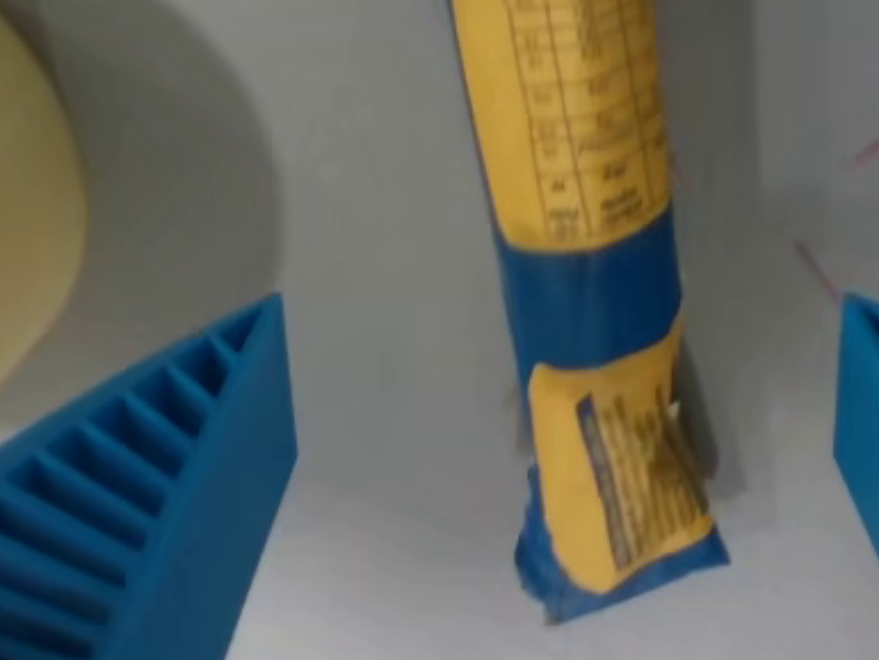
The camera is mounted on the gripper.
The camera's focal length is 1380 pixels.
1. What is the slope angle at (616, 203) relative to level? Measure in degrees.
22°
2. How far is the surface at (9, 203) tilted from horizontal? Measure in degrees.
90°
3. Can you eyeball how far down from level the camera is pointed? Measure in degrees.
65°
